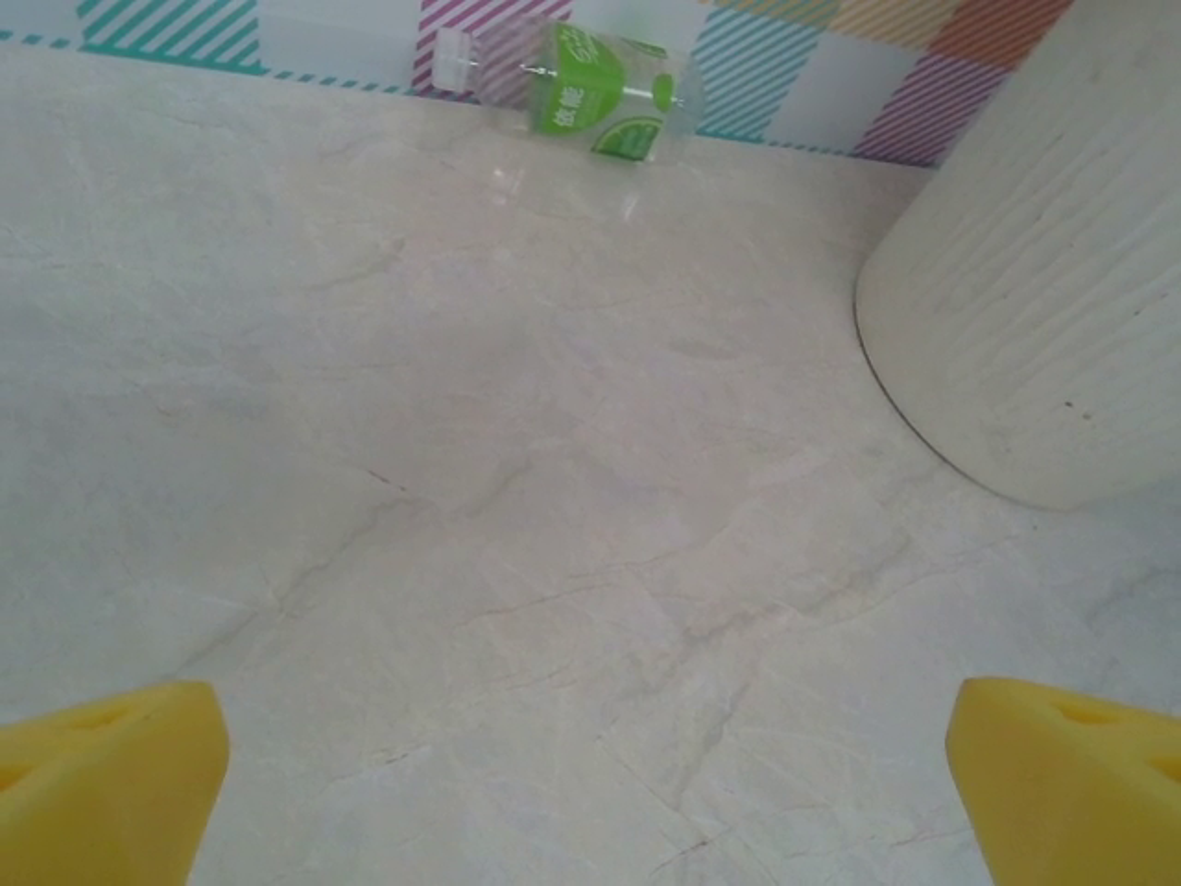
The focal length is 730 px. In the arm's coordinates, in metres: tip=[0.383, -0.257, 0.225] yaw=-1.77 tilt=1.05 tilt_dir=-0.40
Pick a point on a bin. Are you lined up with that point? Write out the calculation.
Bin: at (1034, 277)
Going straight down, the gripper lands at: (391, 832)
Gap right in the image ~ 0.247 m
Gap up in the image ~ 0.222 m
Image right, in the arm's axes = (cos(yaw), sin(yaw)) = (cos(-1.77), sin(-1.77)) = (-0.198, -0.980)
Image up, in the arm's axes = (-sin(yaw), cos(yaw)) = (0.980, -0.198)
Move = gap right * image right + gap up * image up = 0.247 * (-0.198, -0.980) + 0.222 * (0.980, -0.198) = (0.169, -0.286) m
Target = tip + move = (0.383, -0.257) + (0.169, -0.286) = (0.552, -0.543) m
Distance to move = sqrt(0.169**2 + (-0.286)**2) = 0.332 m
Lined up (within 0.02 m)? 0.332 >= 0.02, so no
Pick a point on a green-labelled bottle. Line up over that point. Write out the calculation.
Green-labelled bottle: at (600, 83)
Going straight down, the gripper lands at: (391, 832)
Gap right in the image ~ 0.060 m
Gap up in the image ~ 0.376 m
Image right, in the arm's axes = (cos(yaw), sin(yaw)) = (cos(-1.77), sin(-1.77)) = (-0.198, -0.980)
Image up, in the arm's axes = (-sin(yaw), cos(yaw)) = (0.980, -0.198)
Move = gap right * image right + gap up * image up = 0.060 * (-0.198, -0.980) + 0.376 * (0.980, -0.198) = (0.357, -0.133) m
Target = tip + move = (0.383, -0.257) + (0.357, -0.133) = (0.740, -0.390) m
Distance to move = sqrt(0.357**2 + (-0.133)**2) = 0.381 m
Lined up to begin with (within 0.02 m)? 0.381 >= 0.02, so no
